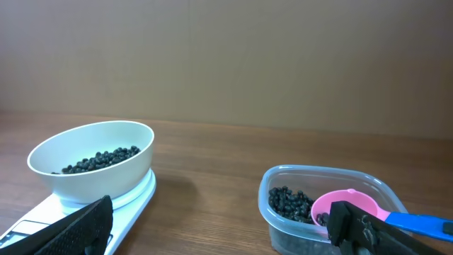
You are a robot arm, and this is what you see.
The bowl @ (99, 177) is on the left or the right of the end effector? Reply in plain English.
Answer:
Left, as far as I can tell.
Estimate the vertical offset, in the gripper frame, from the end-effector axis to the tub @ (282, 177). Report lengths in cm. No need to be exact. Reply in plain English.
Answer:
The up/down offset of the tub @ (282, 177) from the tool axis, in the gripper's own frame, is 13 centimetres down.
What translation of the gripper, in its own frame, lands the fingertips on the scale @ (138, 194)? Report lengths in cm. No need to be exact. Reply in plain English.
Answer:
Using the gripper's own axes, the move from the fingertips to the scale @ (138, 194) is 13 centimetres to the left, 16 centimetres down and 19 centimetres forward.
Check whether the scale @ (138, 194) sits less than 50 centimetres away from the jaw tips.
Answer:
Yes
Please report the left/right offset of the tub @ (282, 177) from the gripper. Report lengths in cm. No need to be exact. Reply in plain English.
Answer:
8 centimetres to the right to line up with the tub @ (282, 177).
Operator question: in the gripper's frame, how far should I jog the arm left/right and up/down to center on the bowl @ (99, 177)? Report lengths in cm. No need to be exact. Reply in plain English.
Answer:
To line the gripper up with the bowl @ (99, 177) in its own frame, it should move 15 centimetres to the left and 10 centimetres down.
